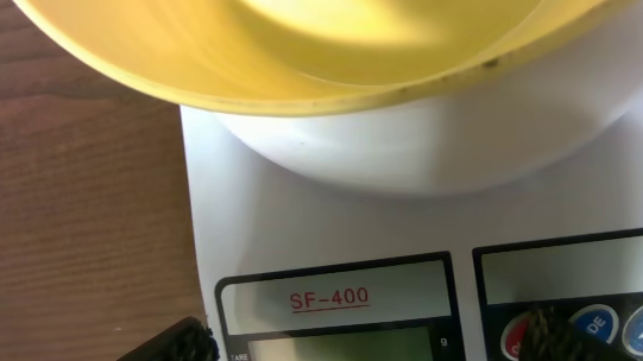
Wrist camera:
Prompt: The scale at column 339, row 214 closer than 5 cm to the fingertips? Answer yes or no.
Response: Yes

